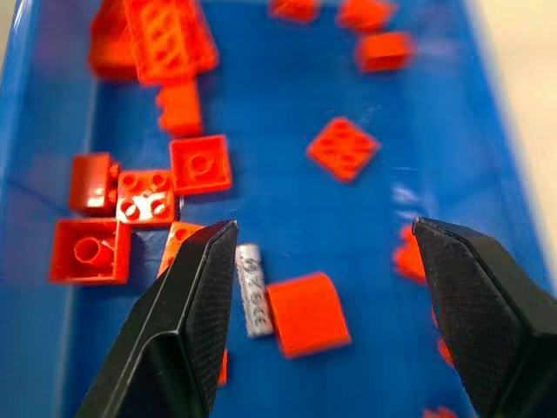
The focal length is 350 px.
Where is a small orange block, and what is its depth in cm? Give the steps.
Pixel: (310, 324)
Edges: (298, 278), (318, 351)
Span in the image = √((318 − 298)² + (351 − 278)²) = 76 px
Real span ≈ 3.5 cm
Depth = focal length × real span ÷ span in the image = 350 × 3.5 ÷ 76 = 16.1 cm
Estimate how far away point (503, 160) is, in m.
0.15
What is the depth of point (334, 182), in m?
0.21
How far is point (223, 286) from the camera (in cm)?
8.2
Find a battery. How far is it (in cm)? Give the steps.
Pixel: (248, 256)
Edges: (245, 243), (261, 335)
Span in the image = √((261 − 245)² + (335 − 243)²) = 93 px
Real span ≈ 4.7 cm
Depth = focal length × real span ÷ span in the image = 350 × 4.7 ÷ 93 = 17.7 cm
